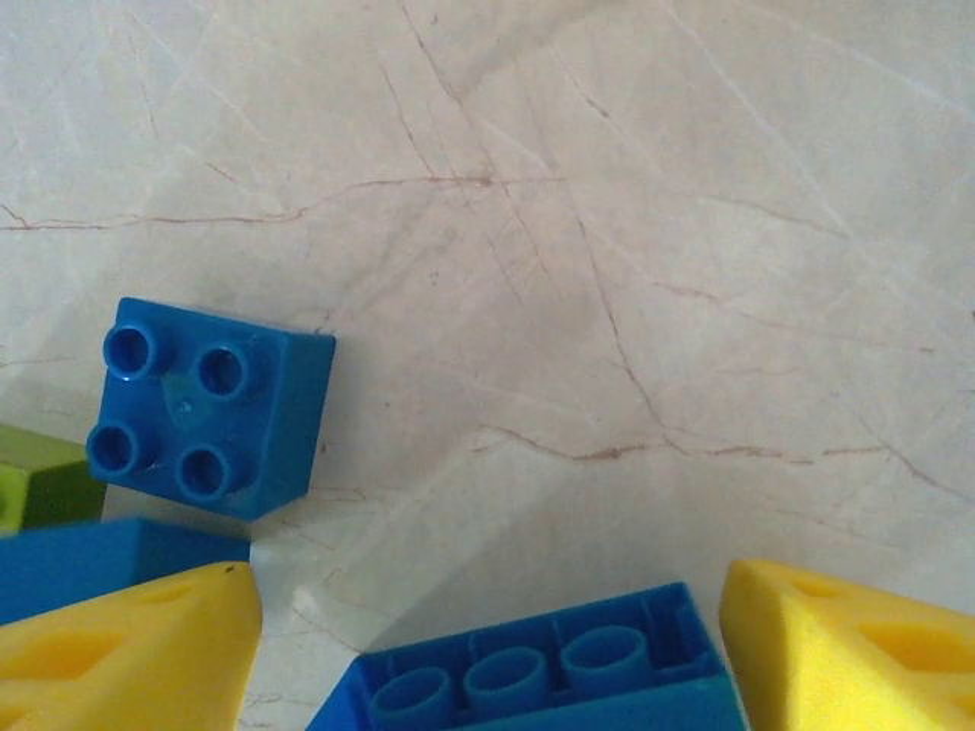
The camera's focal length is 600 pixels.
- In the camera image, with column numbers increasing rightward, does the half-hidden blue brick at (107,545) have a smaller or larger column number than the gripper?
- smaller
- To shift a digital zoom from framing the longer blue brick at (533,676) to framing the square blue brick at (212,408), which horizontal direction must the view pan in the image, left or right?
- left
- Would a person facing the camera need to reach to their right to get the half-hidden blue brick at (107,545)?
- yes
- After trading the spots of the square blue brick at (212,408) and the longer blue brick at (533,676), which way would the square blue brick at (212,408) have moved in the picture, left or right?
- right
